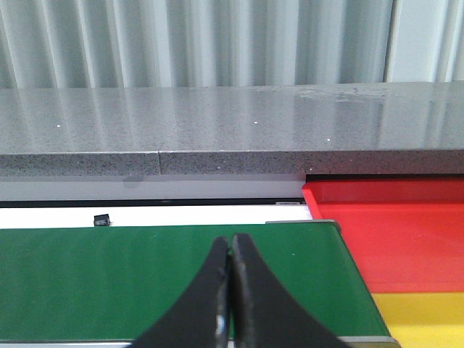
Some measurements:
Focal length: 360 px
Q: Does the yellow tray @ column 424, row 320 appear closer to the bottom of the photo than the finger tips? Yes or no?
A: Yes.
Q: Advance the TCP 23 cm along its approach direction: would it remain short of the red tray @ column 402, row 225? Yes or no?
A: yes
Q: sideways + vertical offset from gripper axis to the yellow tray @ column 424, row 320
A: Aligning the claw with the yellow tray @ column 424, row 320 in the tool frame takes 17.4 cm to the right and 17.8 cm down.
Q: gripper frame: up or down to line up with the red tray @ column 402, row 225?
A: For pointing at the red tray @ column 402, row 225, the required vertical shift in the gripper frame is down.
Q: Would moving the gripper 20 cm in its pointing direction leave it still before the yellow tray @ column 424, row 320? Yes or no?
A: no
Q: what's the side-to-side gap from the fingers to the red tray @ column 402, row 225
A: Measured sideways from the fingers, the position of the red tray @ column 402, row 225 is 22.9 cm to the right.
